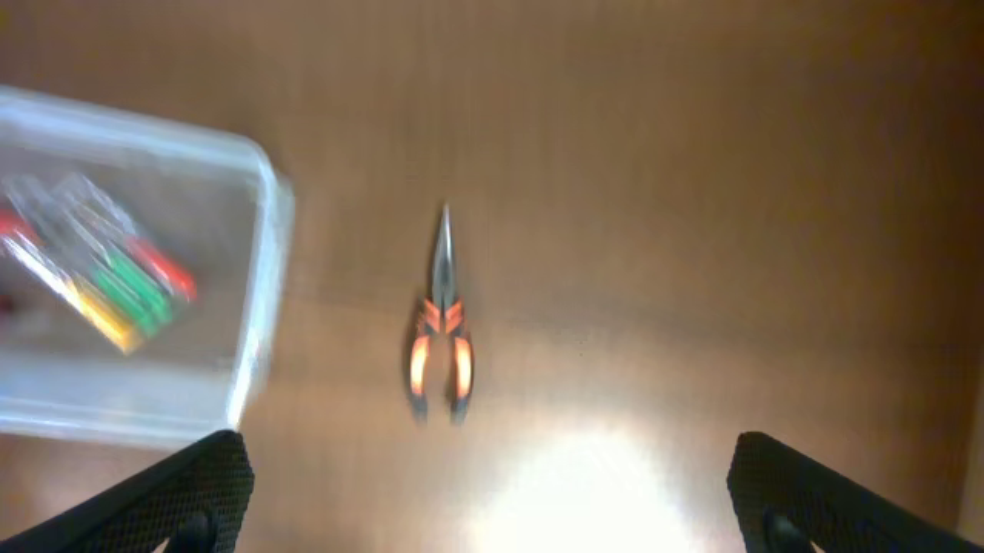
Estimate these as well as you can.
The gripper stays where it is. In which sideways direction in the picture should the pliers at (442, 314) be moved to line up with it?
1. right
2. left
Answer: 1
On screen, must the pliers at (442, 314) move down or up to reach the container at (189, 175)?
1. up
2. down
Answer: 1
Across the image, toward the container at (189, 175), which way does the pliers at (442, 314) need to go? Left or right?
1. left
2. right
Answer: 1
